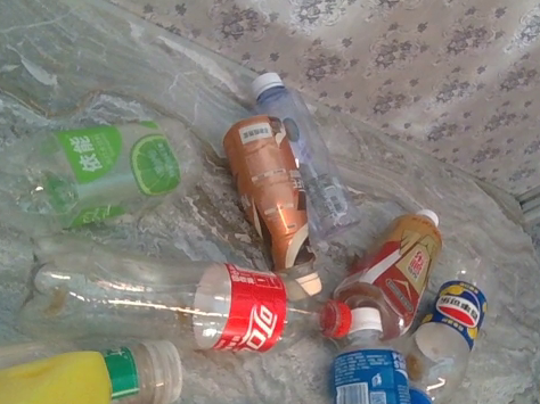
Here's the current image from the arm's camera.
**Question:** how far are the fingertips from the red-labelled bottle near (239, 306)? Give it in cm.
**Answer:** 21.9

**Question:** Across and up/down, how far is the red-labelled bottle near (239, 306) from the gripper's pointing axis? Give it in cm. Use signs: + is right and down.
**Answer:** -5.7, 11.8

